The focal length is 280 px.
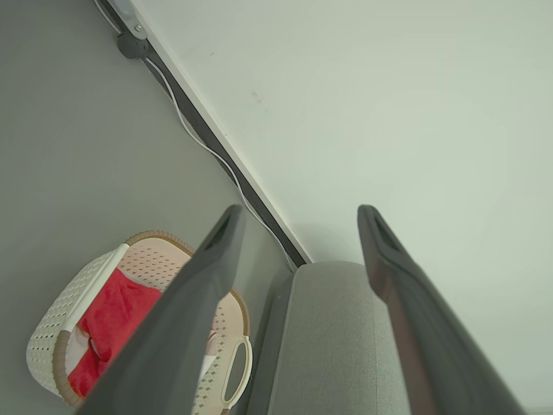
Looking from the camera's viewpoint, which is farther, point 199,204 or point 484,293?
point 484,293

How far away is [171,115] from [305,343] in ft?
1.79

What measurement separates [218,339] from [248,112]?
443 millimetres

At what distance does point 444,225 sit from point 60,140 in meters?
0.79

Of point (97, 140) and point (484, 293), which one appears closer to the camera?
point (97, 140)

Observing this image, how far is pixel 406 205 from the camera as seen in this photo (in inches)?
26.36

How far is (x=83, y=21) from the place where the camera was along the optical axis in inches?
18.46

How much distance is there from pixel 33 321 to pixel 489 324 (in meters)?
1.19

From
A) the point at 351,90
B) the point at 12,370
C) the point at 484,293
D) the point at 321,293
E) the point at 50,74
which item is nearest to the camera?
the point at 12,370

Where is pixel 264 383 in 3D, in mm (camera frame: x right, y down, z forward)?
(-23, 347, 562)

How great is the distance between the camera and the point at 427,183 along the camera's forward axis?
2.013ft

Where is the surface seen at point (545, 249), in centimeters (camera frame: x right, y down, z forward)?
(65.9, 10.5, 64.2)

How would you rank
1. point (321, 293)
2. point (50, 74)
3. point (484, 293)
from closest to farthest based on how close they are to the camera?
point (50, 74)
point (321, 293)
point (484, 293)

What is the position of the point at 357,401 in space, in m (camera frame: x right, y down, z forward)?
(0.134, 0.321, 0.462)

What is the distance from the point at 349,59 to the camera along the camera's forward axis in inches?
19.11

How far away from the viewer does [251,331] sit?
0.67 meters

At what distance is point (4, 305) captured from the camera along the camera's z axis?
12.84 inches

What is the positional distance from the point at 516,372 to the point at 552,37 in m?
1.32

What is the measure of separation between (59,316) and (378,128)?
571 millimetres

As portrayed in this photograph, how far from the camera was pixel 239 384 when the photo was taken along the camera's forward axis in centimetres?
44.7

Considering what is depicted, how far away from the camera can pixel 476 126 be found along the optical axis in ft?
1.65

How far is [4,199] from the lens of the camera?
1.128 ft

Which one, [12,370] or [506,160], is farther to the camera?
[506,160]
